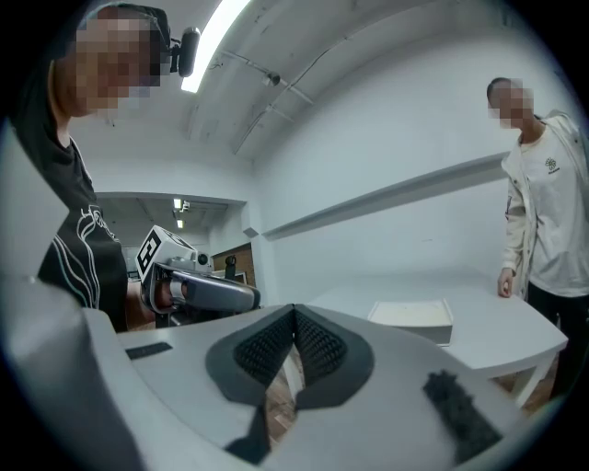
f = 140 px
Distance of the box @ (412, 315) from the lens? 0.30m.
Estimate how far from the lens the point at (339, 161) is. Its depth is about 1.26m.
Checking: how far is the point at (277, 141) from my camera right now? It's 1.99m away.
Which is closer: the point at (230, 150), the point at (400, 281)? The point at (400, 281), it seems.
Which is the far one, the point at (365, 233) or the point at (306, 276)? The point at (306, 276) is the farther one.
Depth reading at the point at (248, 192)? Roughly 2.41m.
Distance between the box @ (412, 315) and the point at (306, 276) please Close to 1.56m.
